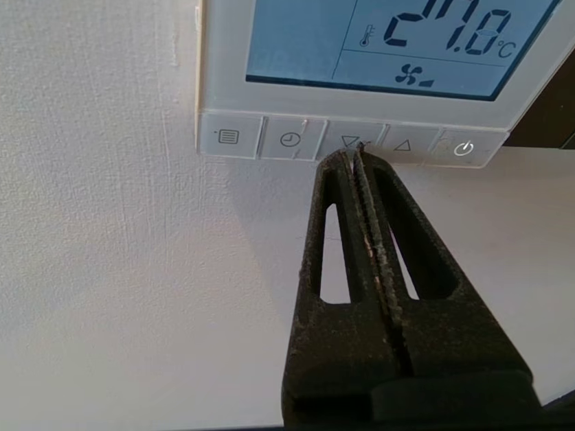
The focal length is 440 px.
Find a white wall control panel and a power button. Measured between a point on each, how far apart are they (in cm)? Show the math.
White wall control panel: pixel (230, 33), depth ≈ 8.8 cm
Power button: pixel (464, 149), depth ≈ 12.1 cm
Difference in the image plane ≈ 6.3 cm
Depth difference = 12.1 − 8.8 = 3.3 cm
Total distance = √(difference in the image plane² + depth difference²) = √(6.3² + 3.3²) = 7.1 cm
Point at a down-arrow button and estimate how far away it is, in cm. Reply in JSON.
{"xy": [345, 141], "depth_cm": 11.4}
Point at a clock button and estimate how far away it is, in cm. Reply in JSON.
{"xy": [289, 139], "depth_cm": 11.1}
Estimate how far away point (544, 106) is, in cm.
12.2
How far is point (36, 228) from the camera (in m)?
0.14
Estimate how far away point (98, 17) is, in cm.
9.7
